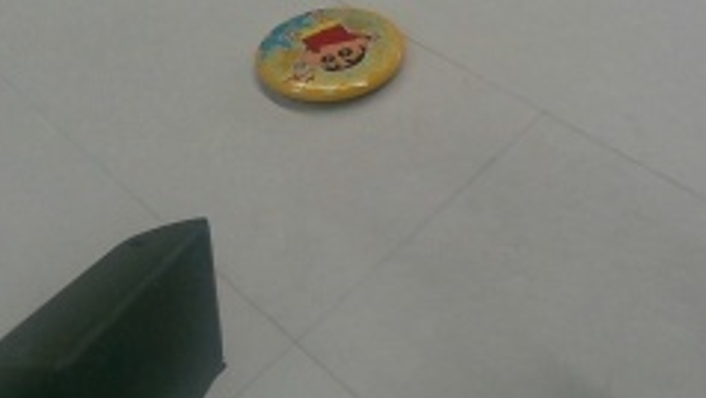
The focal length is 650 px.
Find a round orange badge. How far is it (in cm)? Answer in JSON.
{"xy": [333, 51], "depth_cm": 18.8}
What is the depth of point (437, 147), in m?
0.175
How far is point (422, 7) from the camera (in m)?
0.212
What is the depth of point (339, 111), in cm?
18.3
